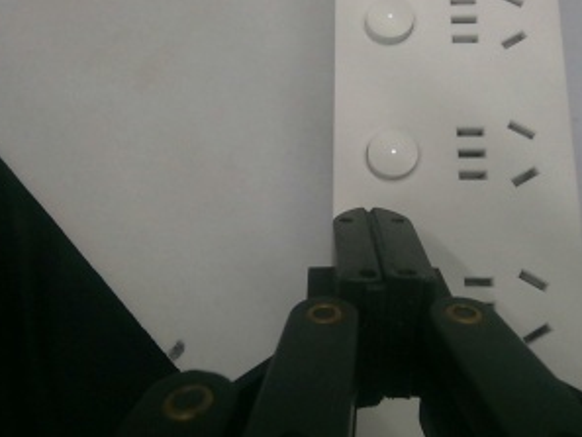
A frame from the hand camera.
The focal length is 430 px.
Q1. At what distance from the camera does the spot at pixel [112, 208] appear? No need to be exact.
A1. 157 mm

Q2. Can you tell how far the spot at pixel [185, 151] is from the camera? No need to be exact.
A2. 158 mm

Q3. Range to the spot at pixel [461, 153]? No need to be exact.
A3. 119 mm

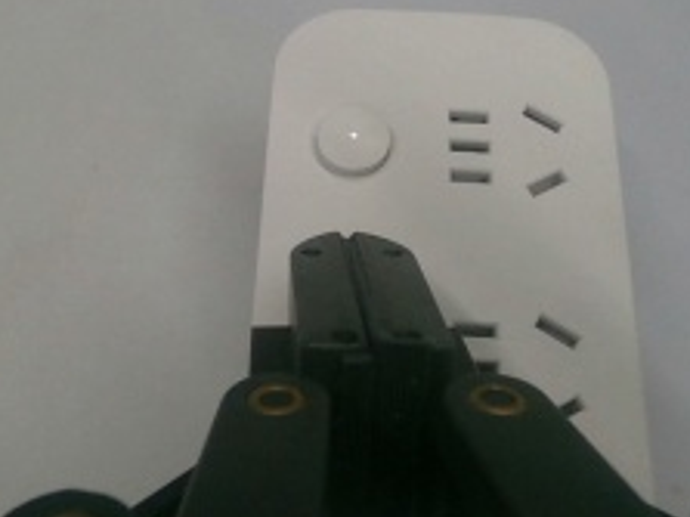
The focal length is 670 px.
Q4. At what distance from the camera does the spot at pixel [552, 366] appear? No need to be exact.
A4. 118 mm

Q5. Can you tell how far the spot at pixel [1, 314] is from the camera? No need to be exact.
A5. 142 mm

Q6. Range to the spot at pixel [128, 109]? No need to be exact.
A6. 161 mm

